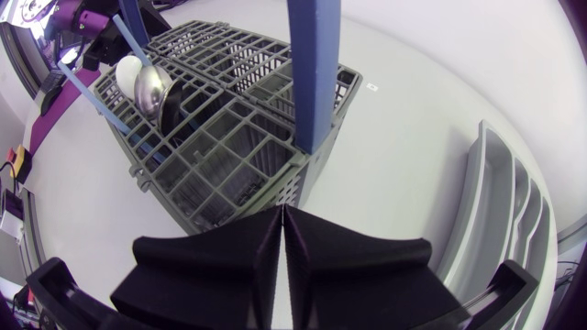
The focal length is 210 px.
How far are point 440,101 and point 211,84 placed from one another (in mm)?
394

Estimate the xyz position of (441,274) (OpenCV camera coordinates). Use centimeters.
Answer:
(15.7, 12.1, 13.9)

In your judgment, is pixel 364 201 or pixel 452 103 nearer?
pixel 364 201

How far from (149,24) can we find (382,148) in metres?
0.360

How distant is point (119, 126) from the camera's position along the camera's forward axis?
0.348 ft

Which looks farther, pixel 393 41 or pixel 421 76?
pixel 393 41

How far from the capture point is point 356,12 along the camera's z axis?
455mm

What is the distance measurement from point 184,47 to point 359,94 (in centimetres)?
25.3

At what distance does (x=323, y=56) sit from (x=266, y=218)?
0.214 ft

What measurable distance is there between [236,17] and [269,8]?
110 millimetres

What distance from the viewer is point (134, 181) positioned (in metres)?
0.219

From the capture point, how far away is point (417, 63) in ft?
1.226

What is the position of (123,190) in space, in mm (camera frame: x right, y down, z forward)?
(-213, 47, 212)

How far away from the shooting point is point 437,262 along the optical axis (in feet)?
0.550

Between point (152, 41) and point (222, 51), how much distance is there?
98 millimetres

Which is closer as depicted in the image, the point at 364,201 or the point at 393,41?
the point at 364,201

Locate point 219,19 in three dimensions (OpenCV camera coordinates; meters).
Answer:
(-0.182, -0.374, 0.471)

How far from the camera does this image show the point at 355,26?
1.487 ft

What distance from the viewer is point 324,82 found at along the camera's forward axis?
8.3 centimetres

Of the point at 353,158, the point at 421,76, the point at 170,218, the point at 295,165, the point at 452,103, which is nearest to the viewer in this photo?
the point at 295,165

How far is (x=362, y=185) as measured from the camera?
0.728 ft

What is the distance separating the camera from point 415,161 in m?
0.238

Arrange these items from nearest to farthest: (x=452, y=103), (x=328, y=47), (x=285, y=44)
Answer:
1. (x=328, y=47)
2. (x=285, y=44)
3. (x=452, y=103)
